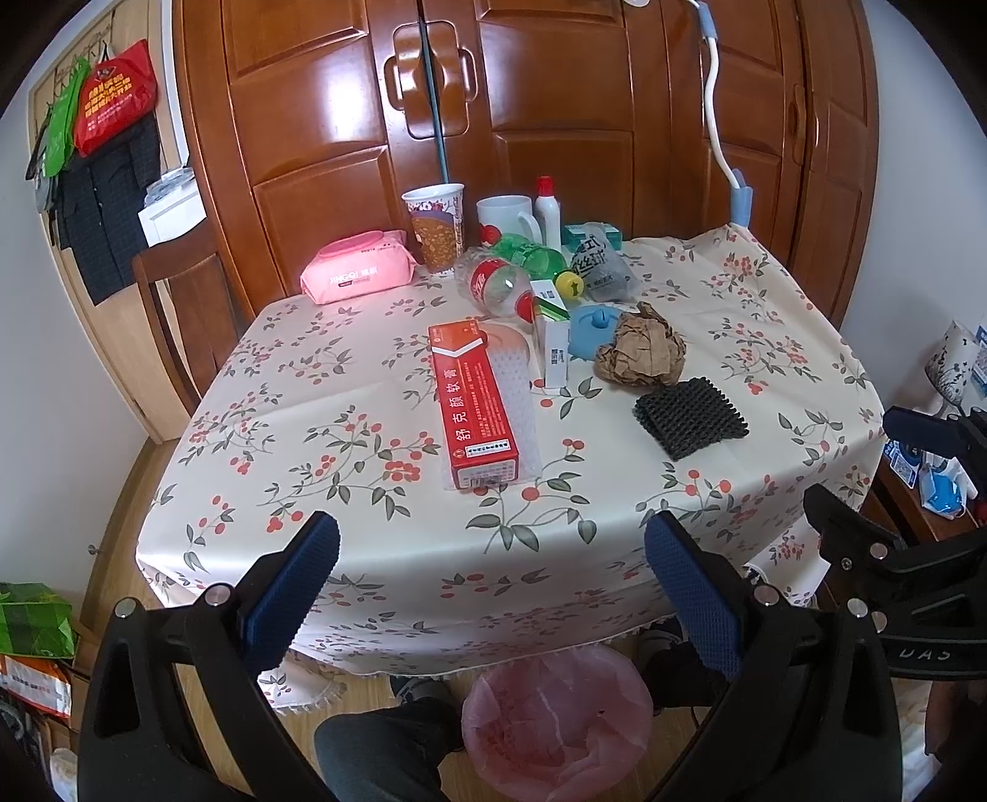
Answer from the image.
<question>Which horizontal direction in the frame leads the pink bin at column 553, row 728 to the pink wipes pack?</question>
<answer>left</answer>
<question>In the image, is the red box at column 481, row 443 up or down from the pink wipes pack?</question>
<answer>down</answer>
<question>With respect to the image's vertical axis, is the white mug displaced down or up from the red box at column 481, row 443?</question>
<answer>up</answer>
<question>Camera directions only: what left/right, up/down and forward/back move takes the pink bin at column 553, row 728 to the red box at column 481, row 443? [centimetres] No need to be exact.</question>
<answer>14 centimetres to the left, 64 centimetres up and 34 centimetres back</answer>
<question>depth relative to the camera, the red box at column 481, row 443 vs the white mug: farther or closer?</question>
<answer>closer</answer>
<question>In this wrist-camera image, is the red box at column 481, row 443 closer to the camera than the pink wipes pack or farther from it?</question>
<answer>closer</answer>
